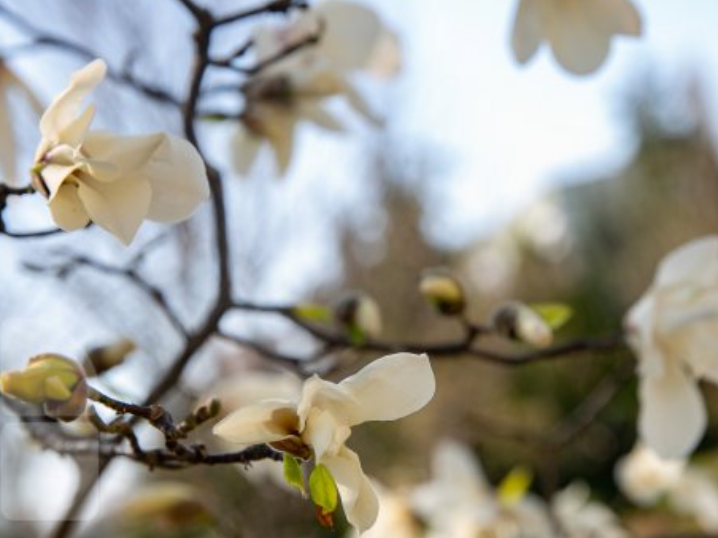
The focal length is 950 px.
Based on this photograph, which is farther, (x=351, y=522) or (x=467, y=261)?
(x=467, y=261)

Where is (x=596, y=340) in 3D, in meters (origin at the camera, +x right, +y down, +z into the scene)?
(0.14, 0.04, 0.56)

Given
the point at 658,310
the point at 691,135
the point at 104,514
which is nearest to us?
the point at 658,310

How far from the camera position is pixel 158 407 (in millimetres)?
377

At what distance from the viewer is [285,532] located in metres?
3.72

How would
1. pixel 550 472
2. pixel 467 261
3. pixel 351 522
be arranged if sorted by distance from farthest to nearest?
1. pixel 467 261
2. pixel 550 472
3. pixel 351 522

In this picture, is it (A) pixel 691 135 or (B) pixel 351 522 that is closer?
(B) pixel 351 522

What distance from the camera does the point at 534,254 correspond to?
8.52 metres

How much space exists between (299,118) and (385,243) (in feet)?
17.7

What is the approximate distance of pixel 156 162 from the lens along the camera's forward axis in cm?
36

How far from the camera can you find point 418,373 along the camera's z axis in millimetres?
333

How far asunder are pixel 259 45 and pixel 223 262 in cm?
16

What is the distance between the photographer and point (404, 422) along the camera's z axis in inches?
209

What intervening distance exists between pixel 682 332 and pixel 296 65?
0.30 metres

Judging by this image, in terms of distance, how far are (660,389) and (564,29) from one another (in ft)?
0.75

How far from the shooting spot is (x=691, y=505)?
1230mm

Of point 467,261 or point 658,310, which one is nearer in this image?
point 658,310

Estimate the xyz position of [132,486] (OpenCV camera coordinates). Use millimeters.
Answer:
(-392, 378, 1677)

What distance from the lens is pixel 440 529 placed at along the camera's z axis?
0.95 m

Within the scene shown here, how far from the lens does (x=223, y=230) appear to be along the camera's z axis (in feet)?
1.89

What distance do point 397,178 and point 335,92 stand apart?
214 inches

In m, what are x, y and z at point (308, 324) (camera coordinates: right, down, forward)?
(-0.03, 0.03, 0.58)

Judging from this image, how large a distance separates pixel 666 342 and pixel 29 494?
1.20m
